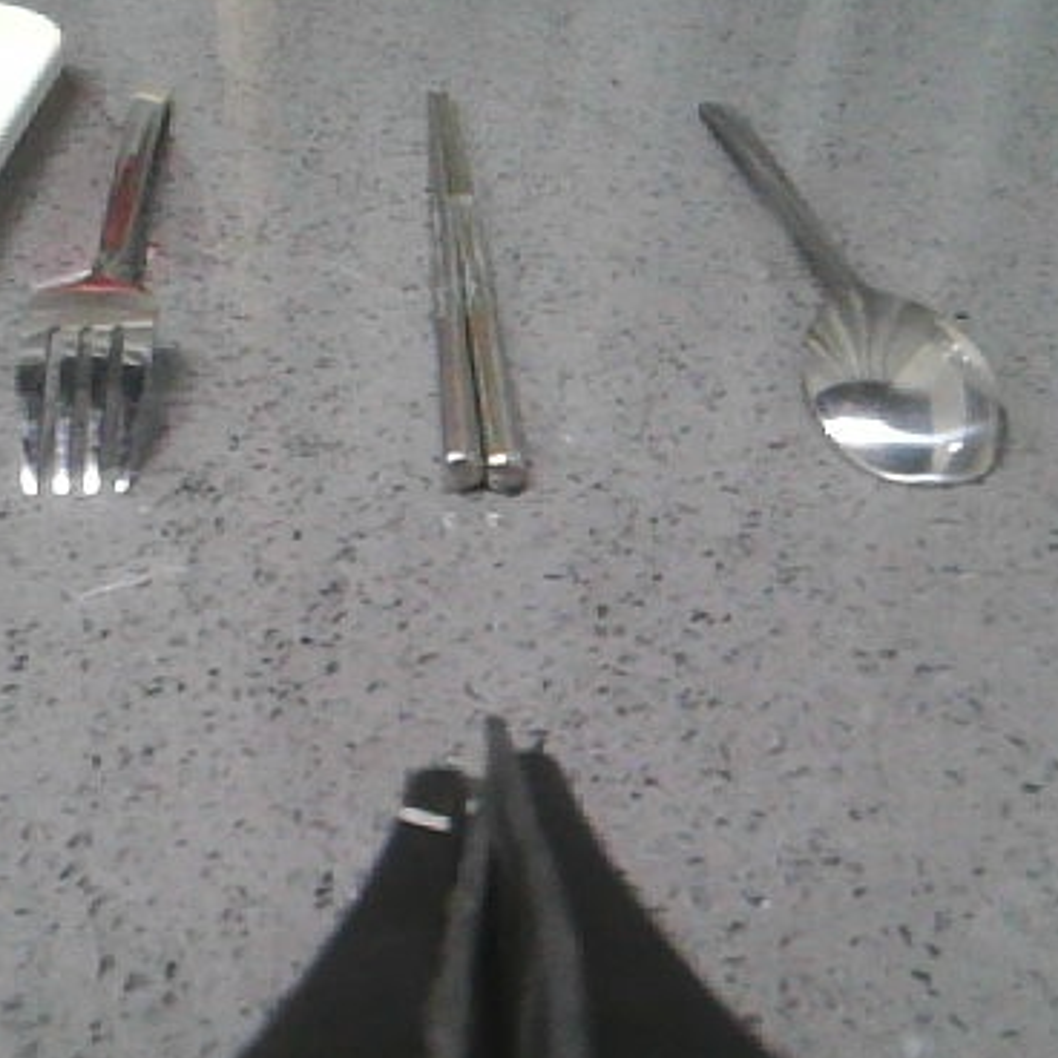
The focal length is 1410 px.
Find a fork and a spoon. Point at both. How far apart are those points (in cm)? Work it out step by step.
Fork: at (87, 337), depth ≈ 25.1 cm
Spoon: at (898, 386), depth ≈ 27.3 cm
Difference in the image plane ≈ 15.0 cm
Depth difference = 27.3 - 25.1 = 2.2 cm
Straight-line distance = √(difference in the image plane² + depth difference²) = √(15.0² + 2.2²) = 15.2 cm
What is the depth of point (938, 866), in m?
0.18
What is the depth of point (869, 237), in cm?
33.4
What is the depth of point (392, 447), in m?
0.25
